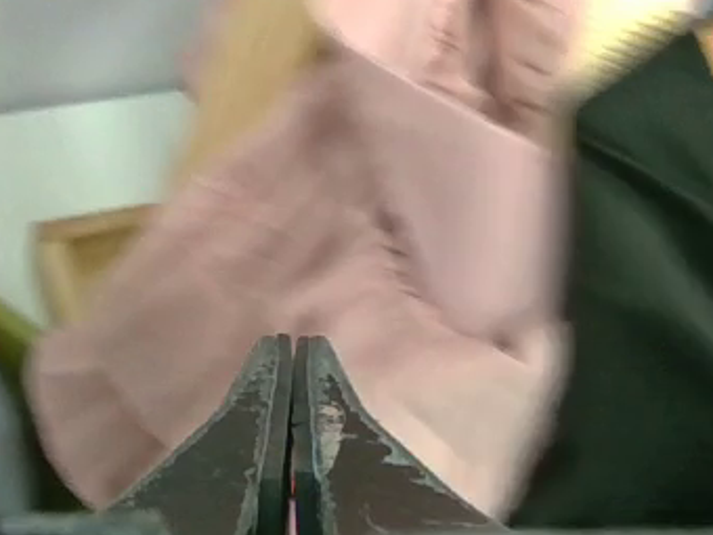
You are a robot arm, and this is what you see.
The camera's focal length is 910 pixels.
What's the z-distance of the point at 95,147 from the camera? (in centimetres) 62.7 cm
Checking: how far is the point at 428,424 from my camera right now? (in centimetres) 16.8 cm
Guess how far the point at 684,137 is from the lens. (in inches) 6.3 in
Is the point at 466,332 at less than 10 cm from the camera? no
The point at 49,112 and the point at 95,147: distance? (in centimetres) 4.2 cm
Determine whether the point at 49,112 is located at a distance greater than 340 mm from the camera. yes
